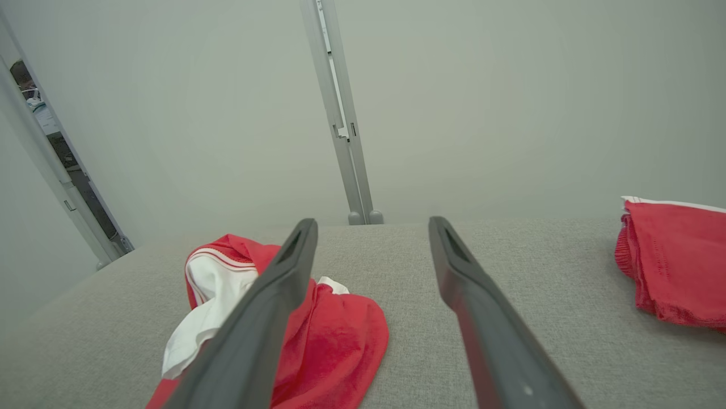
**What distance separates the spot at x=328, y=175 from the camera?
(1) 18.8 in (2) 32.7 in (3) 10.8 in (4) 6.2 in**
2

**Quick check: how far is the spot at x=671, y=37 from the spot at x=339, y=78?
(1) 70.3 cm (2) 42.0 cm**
1

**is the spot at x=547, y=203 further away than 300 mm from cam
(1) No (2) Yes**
2

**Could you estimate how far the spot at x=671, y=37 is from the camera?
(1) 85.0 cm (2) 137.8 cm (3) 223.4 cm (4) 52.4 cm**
4

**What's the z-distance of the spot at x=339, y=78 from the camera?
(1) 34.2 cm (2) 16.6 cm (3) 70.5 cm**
3

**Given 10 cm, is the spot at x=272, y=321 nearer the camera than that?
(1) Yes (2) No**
1

